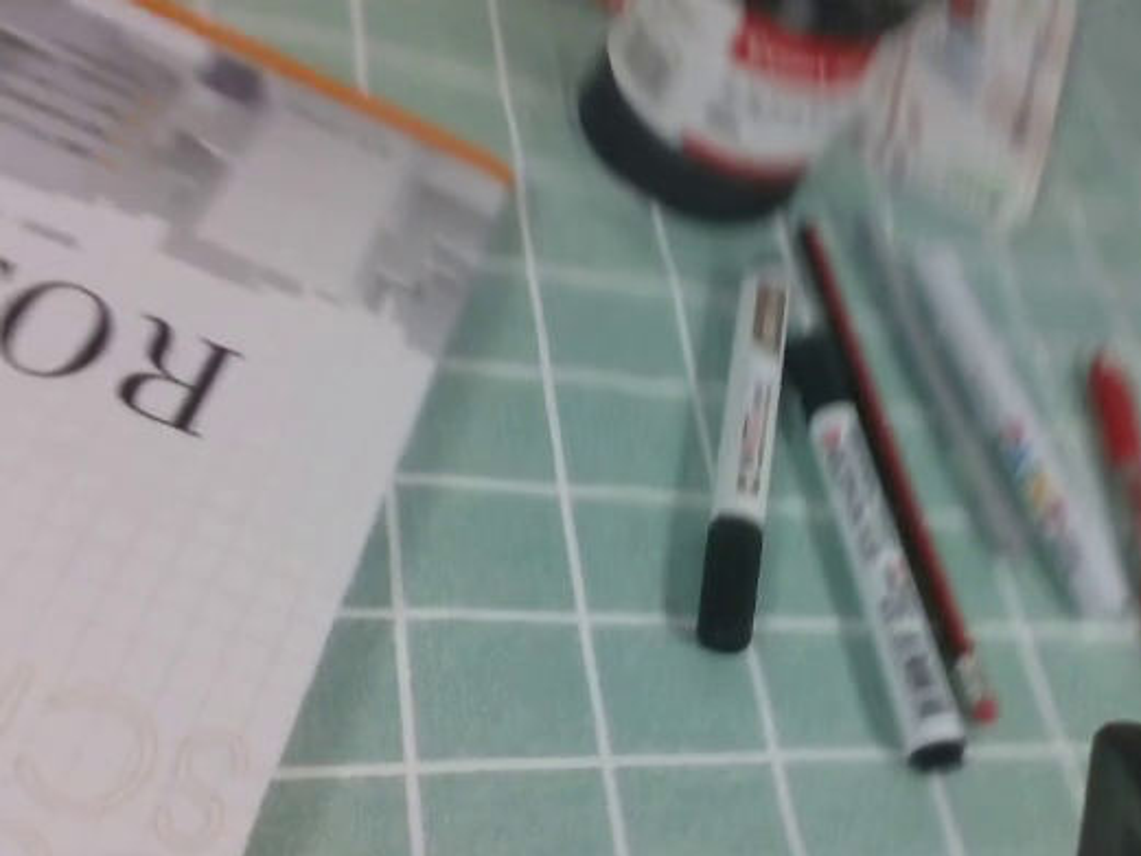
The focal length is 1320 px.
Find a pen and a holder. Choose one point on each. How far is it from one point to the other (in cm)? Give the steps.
Pen: at (739, 449), depth ≈ 39.1 cm
Holder: at (721, 90), depth ≈ 41.1 cm
Gap across the image ≈ 11.2 cm
Depth gap = 41.1 - 39.1 = 2.0 cm
Straight-line distance = √(gap across the image² + depth gap²) = √(11.2² + 2.0²) = 11.4 cm
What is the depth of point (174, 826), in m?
0.262
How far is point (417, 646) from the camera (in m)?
0.323
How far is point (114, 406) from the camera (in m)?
0.304
